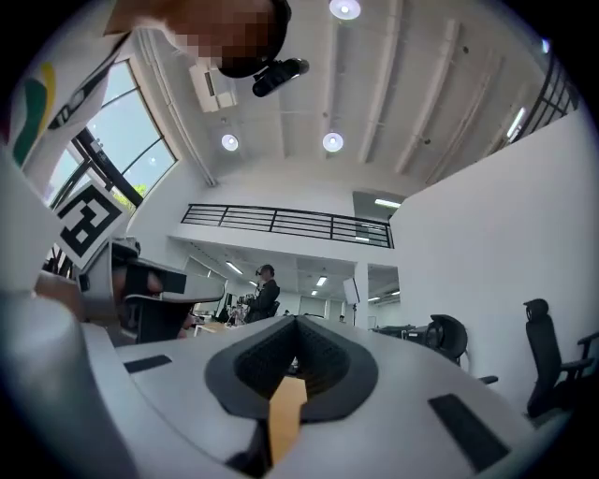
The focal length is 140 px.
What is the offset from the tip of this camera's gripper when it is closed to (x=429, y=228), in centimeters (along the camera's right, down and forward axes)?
(240.7, -36.1, 191.2)

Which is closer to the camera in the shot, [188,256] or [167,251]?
[167,251]

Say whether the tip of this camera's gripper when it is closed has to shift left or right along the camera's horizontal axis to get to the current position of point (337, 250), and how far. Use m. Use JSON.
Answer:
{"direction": "right", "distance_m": 0.913}

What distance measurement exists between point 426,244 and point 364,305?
1655 mm

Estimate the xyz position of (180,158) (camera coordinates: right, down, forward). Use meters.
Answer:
(-3.533, -2.632, 3.137)

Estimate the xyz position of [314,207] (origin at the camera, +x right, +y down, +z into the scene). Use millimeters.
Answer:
(509, -1109, 3986)

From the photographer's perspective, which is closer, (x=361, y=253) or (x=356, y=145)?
(x=361, y=253)

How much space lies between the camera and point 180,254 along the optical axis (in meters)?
3.851

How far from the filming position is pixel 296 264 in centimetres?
411.6

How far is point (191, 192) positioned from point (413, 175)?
28.078 feet

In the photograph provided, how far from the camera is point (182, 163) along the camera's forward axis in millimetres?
3274

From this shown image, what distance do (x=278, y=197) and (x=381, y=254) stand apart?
321.3 cm

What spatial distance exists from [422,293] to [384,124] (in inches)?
206.84

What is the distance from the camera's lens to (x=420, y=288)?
79.47 inches

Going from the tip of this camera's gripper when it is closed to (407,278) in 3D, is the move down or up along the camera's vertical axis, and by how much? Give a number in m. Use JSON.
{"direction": "down", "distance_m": 0.624}

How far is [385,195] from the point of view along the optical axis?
4412 millimetres

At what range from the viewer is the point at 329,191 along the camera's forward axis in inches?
169.21

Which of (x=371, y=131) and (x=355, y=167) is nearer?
(x=371, y=131)

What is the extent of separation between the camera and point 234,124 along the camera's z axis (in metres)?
3.614

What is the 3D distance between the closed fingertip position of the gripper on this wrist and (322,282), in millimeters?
4743

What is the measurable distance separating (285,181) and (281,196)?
751 mm

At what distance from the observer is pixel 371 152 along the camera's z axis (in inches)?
176.20

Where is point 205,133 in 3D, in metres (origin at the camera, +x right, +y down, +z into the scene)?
(-3.237, -3.967, 3.683)

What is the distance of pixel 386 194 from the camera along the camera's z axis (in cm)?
435.7

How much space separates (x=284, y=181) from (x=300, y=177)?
585 mm
